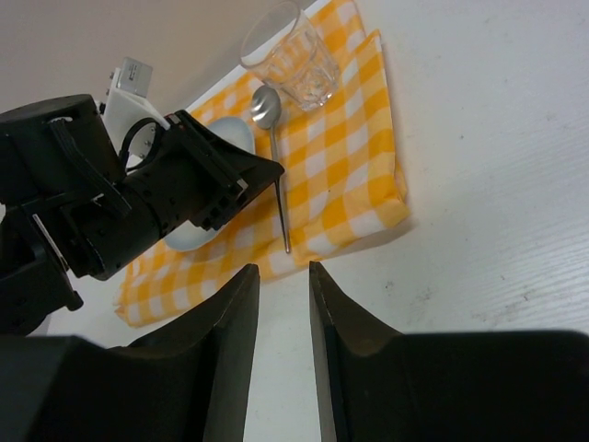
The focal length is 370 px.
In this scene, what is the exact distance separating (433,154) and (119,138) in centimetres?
26.3

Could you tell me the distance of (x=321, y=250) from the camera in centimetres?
32.7

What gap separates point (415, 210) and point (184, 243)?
264mm

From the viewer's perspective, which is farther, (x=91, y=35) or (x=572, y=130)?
(x=91, y=35)

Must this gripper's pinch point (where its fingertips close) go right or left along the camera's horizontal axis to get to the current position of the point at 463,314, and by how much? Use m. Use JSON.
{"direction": "right", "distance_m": 0.120}

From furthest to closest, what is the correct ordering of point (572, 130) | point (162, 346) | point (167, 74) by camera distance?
point (167, 74) > point (572, 130) > point (162, 346)

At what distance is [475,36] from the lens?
1.046 feet

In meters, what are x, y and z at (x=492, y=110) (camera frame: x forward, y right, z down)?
(0.285, 0.155, -0.090)

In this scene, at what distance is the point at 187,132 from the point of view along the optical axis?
0.30m

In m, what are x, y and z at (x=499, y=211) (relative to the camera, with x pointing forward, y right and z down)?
(0.256, 0.144, -0.009)

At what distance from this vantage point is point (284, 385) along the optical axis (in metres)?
0.32

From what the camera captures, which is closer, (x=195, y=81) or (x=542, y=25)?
(x=542, y=25)

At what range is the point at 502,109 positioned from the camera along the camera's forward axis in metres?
0.28

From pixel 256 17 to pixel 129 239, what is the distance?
427mm

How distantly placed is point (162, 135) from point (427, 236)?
0.23 meters

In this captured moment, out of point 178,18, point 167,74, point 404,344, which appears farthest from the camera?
point 167,74

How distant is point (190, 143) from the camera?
0.29 meters

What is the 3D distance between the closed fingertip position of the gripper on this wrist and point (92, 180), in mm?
148

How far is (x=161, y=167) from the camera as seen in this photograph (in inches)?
11.10

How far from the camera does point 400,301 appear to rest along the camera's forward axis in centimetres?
28.0

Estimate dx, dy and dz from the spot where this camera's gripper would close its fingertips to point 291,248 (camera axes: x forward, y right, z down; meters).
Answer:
(0.197, 0.000, 0.004)

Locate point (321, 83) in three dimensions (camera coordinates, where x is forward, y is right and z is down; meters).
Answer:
(0.393, 0.027, -0.152)

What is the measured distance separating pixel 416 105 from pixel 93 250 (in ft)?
0.95

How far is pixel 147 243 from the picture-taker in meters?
0.27

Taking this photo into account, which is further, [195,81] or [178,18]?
[195,81]

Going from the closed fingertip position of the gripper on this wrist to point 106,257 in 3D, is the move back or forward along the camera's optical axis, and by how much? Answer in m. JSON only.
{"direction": "forward", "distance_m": 0.091}

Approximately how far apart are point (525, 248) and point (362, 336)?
8.37 inches
